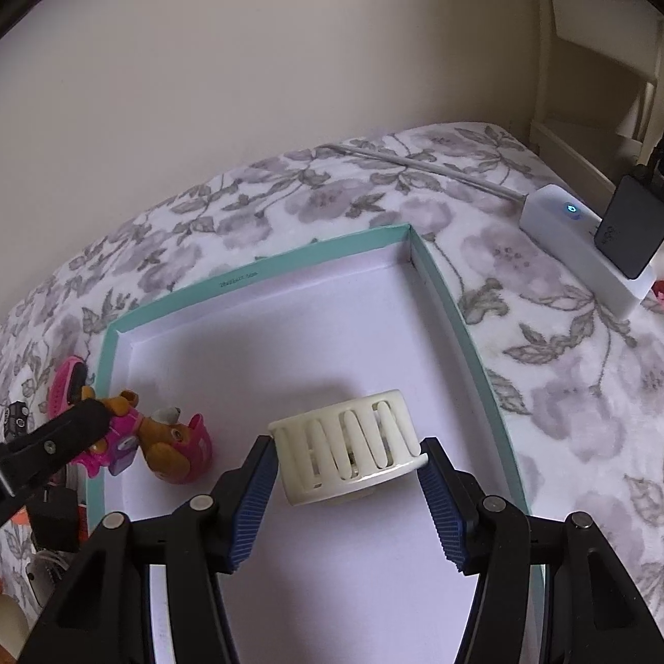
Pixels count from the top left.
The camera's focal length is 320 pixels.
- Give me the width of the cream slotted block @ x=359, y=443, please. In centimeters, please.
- Looks like 3.2 centimeters.
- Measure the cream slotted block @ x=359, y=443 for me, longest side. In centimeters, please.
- My estimate is 4.9 centimeters.
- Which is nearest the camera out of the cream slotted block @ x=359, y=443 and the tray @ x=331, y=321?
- The cream slotted block is closer.
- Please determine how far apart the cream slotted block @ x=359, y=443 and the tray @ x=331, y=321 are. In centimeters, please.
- Straight line: 10.1 centimeters.
